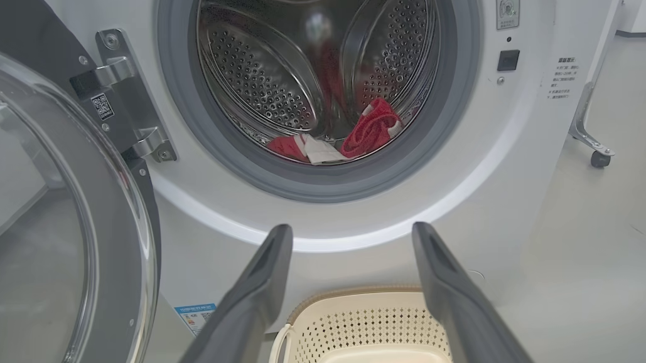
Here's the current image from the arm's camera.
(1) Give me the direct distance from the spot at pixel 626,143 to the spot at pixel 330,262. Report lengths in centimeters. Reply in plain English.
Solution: The Euclidean distance from the spot at pixel 626,143 to the spot at pixel 330,262 measures 117.9 centimeters.
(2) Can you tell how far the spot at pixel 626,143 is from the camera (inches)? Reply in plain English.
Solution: The spot at pixel 626,143 is at a depth of 37.7 inches.
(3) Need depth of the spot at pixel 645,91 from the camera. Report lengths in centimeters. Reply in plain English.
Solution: The spot at pixel 645,91 sits 131.2 centimeters from the camera.
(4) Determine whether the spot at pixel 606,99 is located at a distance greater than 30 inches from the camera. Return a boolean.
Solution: true
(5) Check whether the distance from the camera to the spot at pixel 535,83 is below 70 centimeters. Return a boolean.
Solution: true
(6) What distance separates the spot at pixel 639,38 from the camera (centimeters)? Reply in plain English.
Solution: The depth of the spot at pixel 639,38 is 222.2 centimeters.
